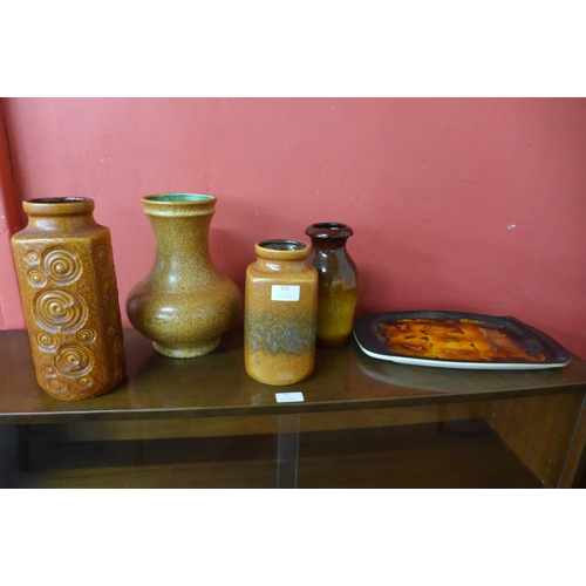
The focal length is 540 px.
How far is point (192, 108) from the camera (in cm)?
87.1
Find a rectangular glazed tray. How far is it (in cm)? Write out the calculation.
Pixel: (457, 341)
Opposite edges: (354, 332), (567, 353)
Apparent size = sqrt((567 - 354)^2 + (353 - 332)^2) = 214 px
Physical size: about 35.6 cm
Depth = focal length * physical size / apparent size = 540 * 35.6 / 214 = 89.8 cm
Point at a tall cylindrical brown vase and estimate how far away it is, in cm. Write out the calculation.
Pixel: (70, 298)
Opposite edges: (54, 199), (84, 396)
Apparent size = sqrt((84 - 54)^2 + (396 - 199)^2) = 199 px
Physical size: about 26.1 cm
Depth = focal length * physical size / apparent size = 540 * 26.1 / 199 = 70.8 cm
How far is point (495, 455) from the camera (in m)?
1.022
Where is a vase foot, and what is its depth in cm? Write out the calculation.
Pixel: (188, 348)
Opposite edges: (155, 351), (218, 345)
Apparent size = sqrt((218 - 155)^2 + (351 - 345)^2) = 63 px
Physical size: about 10.1 cm
Depth = focal length * physical size / apparent size = 540 * 10.1 / 63 = 86.6 cm
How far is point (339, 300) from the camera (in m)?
0.872
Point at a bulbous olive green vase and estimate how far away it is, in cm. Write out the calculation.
Pixel: (183, 280)
Opposite edges: (179, 193), (186, 358)
Apparent size = sqrt((186 - 179)^2 + (358 - 193)^2) = 165 px
Physical size: about 24.5 cm
Depth = focal length * physical size / apparent size = 540 * 24.5 / 165 = 80.2 cm
